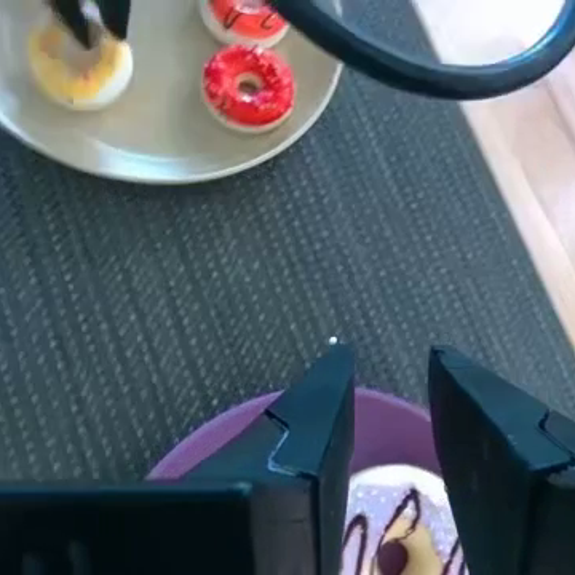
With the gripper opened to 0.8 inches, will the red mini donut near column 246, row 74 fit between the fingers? No
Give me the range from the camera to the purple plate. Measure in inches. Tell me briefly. 9.9 inches, roughly.
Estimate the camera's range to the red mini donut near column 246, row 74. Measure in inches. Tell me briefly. Depth: 11.0 inches.
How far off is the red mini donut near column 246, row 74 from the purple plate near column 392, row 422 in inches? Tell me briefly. About 7.8 inches.
